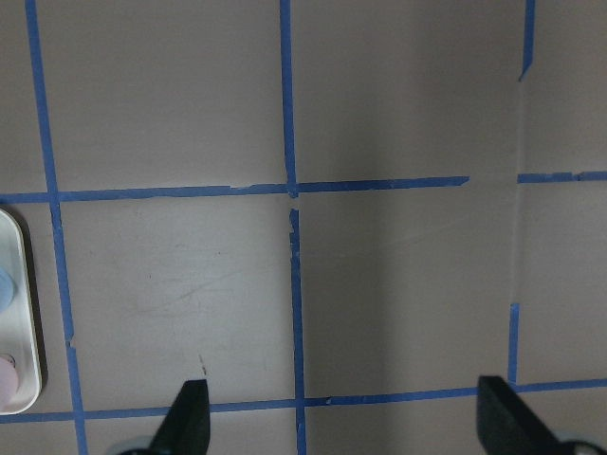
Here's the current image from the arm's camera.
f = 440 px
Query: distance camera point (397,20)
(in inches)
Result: ~17.0 in
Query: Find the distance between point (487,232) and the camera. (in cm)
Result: ~47.1 cm
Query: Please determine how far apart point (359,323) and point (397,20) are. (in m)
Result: ~0.314 m
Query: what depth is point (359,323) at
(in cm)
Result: ~47.9 cm
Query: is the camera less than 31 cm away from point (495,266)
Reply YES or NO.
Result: NO
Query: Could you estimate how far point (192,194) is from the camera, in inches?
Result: ~17.7 in
